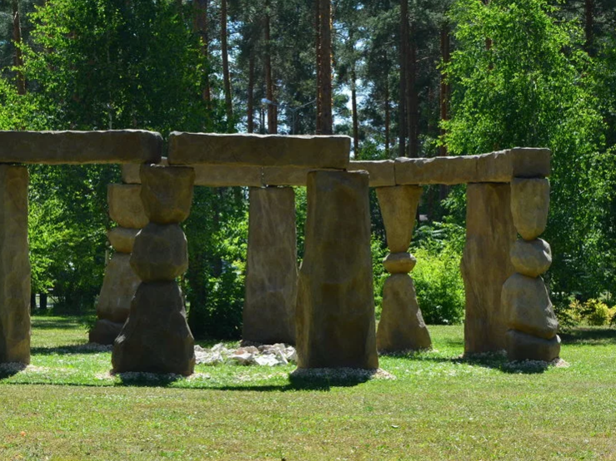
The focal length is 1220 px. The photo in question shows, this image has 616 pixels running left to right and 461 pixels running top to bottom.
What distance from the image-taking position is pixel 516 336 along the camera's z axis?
18.0 m

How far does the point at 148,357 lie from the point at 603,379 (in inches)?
238

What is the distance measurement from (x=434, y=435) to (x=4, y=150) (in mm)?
7801

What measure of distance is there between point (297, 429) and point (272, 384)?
13.2ft

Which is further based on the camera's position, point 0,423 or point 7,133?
point 7,133

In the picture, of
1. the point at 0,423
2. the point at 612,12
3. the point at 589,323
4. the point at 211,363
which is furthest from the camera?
the point at 612,12

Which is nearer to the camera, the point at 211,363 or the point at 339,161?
the point at 339,161

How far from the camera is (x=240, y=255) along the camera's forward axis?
28406 millimetres

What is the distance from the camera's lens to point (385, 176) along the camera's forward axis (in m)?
20.3

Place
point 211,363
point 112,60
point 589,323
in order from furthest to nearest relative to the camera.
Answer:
point 589,323 → point 112,60 → point 211,363

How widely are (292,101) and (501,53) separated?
33.8 meters

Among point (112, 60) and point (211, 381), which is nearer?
point (211, 381)

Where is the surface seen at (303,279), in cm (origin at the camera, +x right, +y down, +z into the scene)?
(-6, 65, 1631)

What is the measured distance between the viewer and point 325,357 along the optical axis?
16.1 m

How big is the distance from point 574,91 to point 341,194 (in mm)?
10814

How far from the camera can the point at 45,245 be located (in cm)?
2779

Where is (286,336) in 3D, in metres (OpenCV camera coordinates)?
(-0.40, 1.96, 22.43)

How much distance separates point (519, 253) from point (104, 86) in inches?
395

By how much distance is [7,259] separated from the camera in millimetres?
16480

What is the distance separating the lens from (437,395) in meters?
14.5

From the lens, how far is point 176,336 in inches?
624

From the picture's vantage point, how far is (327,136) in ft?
51.0

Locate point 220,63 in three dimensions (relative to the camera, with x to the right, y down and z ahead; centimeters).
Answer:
(-277, -529, 3868)
